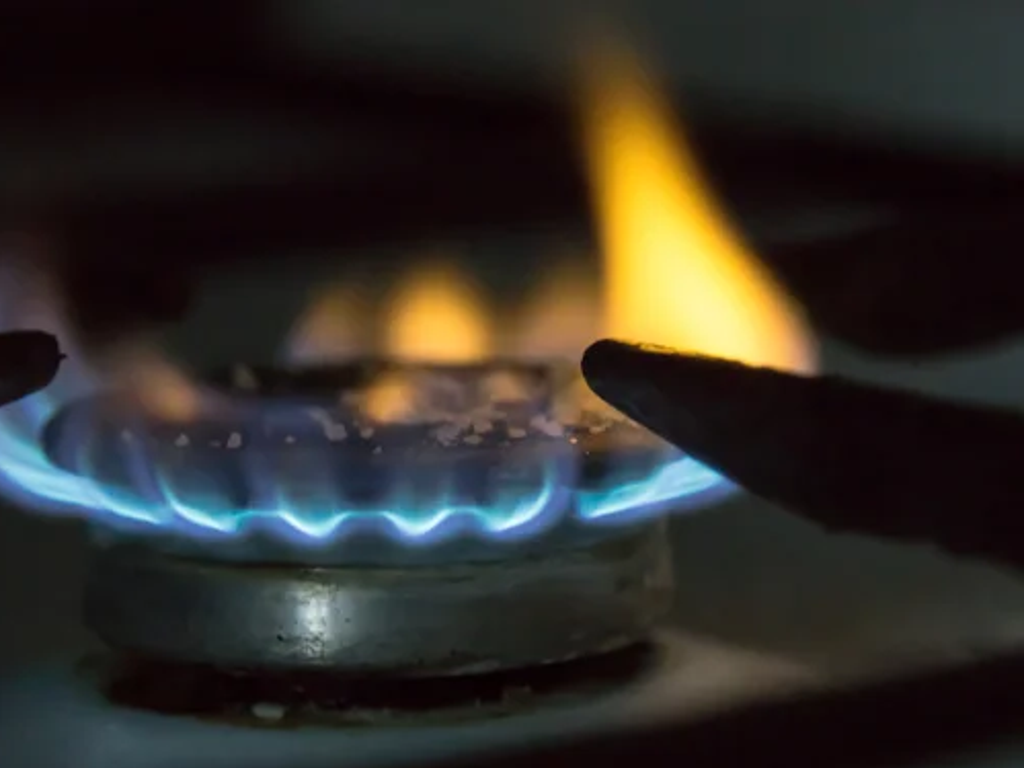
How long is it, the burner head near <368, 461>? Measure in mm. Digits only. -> 71
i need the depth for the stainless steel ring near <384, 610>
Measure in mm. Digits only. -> 305
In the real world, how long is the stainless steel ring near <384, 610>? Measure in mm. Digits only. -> 65
